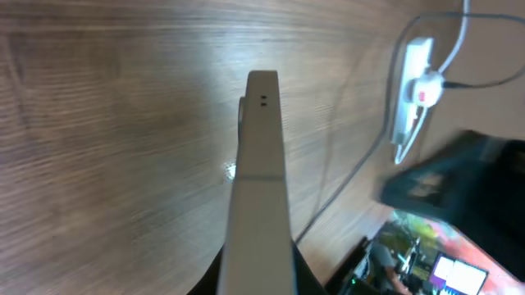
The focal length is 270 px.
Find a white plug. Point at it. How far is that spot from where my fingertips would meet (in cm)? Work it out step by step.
Where the fingertips would meet: at (260, 242), depth ≈ 9.5 cm
White plug: at (427, 85), depth ≈ 44.0 cm
Ahead = object depth − fingertip depth = 44.0 − 9.5 = 34.5 cm
Right of the fingertips ≈ 27.6 cm
Down from the fingertips ≈ -13.8 cm
Straight-line distance = √(ahead² + right² + down²) = √(34.5² + 27.6² + (-13.8)²) = 46.3 cm
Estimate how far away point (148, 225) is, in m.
0.168
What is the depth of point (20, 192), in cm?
11.4
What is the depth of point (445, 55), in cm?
66.5
